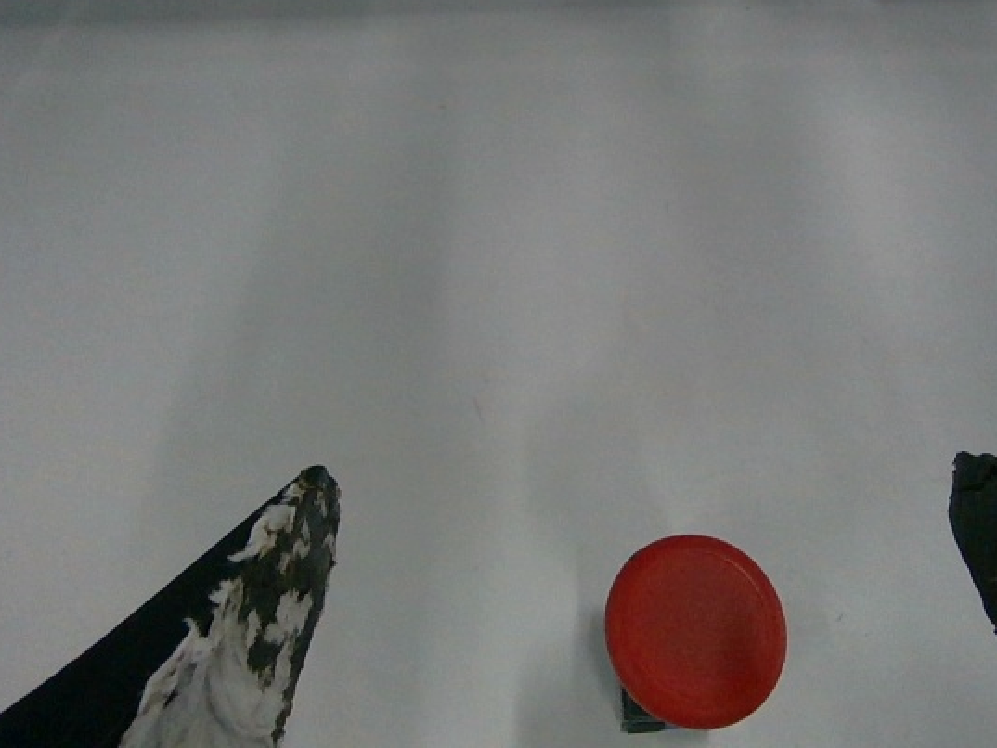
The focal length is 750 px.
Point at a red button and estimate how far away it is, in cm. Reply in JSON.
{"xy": [695, 630], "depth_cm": 15.9}
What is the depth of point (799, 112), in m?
0.35
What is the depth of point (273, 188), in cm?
33.2
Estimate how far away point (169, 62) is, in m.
0.39
